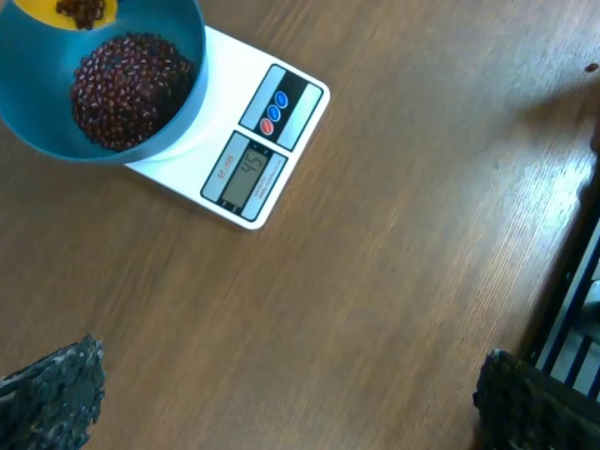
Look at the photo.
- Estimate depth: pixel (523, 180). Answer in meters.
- 0.377 m
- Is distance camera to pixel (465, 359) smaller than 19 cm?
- nope
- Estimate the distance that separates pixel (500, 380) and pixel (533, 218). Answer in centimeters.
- 33.0 cm
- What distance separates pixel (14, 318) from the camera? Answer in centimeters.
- 37.4 cm
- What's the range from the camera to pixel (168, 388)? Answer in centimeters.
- 36.0 cm
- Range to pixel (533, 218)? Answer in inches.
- 14.6 in
